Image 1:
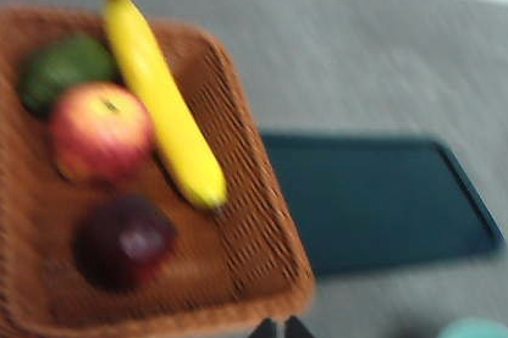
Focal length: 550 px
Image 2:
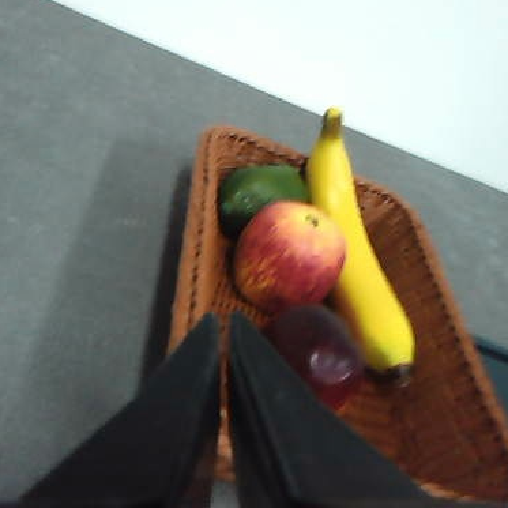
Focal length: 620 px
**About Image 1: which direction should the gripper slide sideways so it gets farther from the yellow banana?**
right

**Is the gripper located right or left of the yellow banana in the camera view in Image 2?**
left

